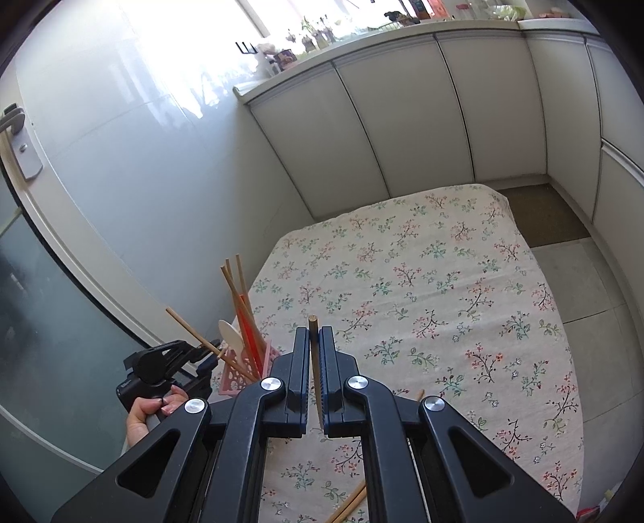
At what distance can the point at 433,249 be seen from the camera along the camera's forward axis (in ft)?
1.408

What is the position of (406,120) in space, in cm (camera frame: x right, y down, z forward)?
(34.8, -57.4, 76.3)

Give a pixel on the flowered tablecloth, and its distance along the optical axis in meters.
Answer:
(422, 306), 0.364 meters

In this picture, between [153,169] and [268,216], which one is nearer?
[153,169]

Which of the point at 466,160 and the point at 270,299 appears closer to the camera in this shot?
the point at 270,299

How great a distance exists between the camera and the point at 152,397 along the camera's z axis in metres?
0.222

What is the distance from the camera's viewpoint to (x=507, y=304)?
0.283 m

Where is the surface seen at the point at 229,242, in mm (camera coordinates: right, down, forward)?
(-260, -90, 723)

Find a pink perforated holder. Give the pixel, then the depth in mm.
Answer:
[246,372], 315 mm

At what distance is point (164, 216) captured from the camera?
52.6 centimetres

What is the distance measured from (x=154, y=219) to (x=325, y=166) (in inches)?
29.24

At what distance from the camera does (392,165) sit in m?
0.918

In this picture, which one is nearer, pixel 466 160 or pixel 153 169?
pixel 153 169

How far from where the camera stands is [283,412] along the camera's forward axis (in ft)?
0.236

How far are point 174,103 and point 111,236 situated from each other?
0.466 meters

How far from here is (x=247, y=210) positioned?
0.813 meters

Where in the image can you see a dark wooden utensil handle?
(314, 354)

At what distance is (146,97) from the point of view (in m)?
0.444

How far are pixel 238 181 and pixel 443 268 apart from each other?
0.697m

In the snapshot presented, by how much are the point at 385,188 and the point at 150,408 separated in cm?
108.2
